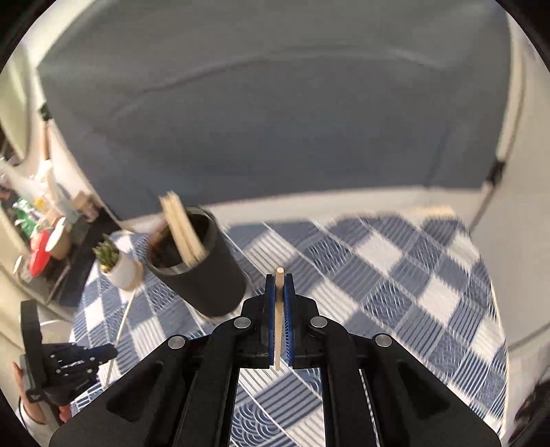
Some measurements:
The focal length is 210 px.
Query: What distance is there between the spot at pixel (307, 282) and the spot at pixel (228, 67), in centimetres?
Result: Roughly 39.3 cm
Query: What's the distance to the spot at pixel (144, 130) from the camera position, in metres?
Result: Roughly 0.350 m
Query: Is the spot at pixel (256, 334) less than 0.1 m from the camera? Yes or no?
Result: Yes
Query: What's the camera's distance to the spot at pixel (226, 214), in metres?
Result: Roughly 0.501 m
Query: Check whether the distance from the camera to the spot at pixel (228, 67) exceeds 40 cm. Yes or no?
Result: No
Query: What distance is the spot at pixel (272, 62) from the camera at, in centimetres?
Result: Roughly 26.3 cm
